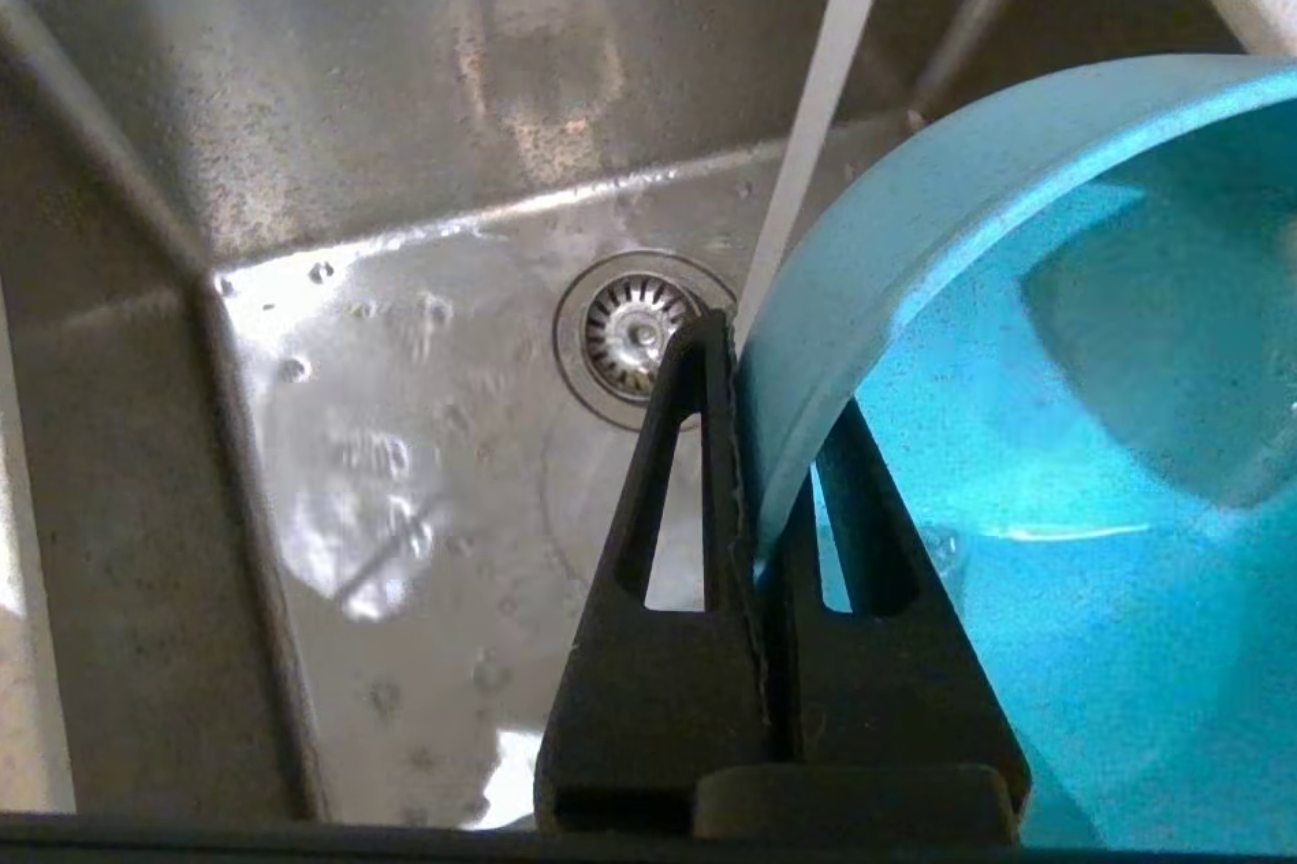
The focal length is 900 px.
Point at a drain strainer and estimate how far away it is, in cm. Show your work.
Pixel: (640, 291)
Endpoints: (577, 393), (679, 258)
Apparent size = sqrt((679 - 577)^2 + (393 - 258)^2) = 169 px
Actual size: about 10.4 cm
Distance = focal length * actual size / apparent size = 900 * 10.4 / 169 = 55.4 cm
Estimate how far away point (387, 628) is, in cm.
45.3
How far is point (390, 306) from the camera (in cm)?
50.6
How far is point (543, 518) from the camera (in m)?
0.48
